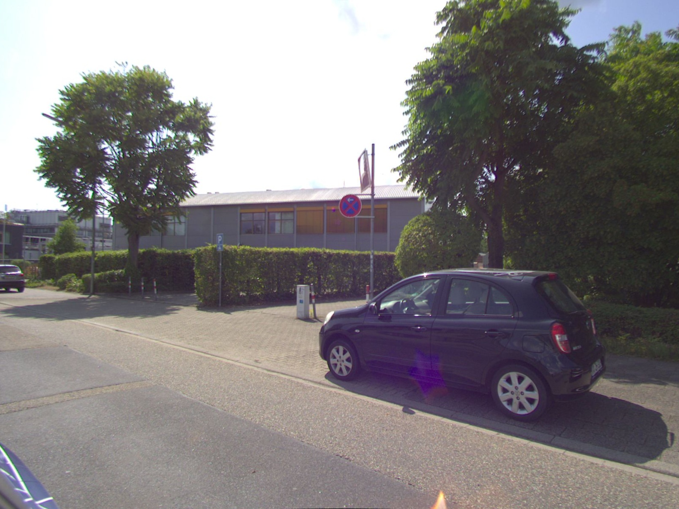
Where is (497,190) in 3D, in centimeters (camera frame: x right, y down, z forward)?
(460, -182, 1229)

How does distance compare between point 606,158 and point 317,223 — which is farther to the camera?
point 317,223

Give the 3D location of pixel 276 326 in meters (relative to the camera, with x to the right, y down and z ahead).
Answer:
(-1.74, 1.94, 11.79)

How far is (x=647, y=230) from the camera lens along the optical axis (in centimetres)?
880

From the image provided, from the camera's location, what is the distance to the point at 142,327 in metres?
12.2

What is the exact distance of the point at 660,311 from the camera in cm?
774

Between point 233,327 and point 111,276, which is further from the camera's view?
point 111,276

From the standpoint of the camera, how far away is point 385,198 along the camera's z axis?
1395 inches

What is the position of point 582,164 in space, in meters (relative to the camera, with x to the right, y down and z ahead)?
(5.11, -1.84, 8.81)

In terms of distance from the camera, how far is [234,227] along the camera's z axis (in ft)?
127

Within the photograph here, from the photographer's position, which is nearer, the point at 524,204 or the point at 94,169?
the point at 524,204

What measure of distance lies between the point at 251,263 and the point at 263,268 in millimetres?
691

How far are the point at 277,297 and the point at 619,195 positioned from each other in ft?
41.2

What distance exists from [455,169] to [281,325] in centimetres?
615

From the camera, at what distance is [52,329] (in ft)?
39.1

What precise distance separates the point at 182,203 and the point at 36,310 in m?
8.90

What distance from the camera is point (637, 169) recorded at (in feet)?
27.9

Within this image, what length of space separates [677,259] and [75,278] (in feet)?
106

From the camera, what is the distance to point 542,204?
10209 millimetres

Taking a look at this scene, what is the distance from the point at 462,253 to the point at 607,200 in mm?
3199

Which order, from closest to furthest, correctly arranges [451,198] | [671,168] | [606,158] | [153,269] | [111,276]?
[671,168] < [606,158] < [451,198] < [153,269] < [111,276]

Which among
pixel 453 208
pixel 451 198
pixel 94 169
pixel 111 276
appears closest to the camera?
pixel 451 198

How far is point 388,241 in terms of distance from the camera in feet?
114
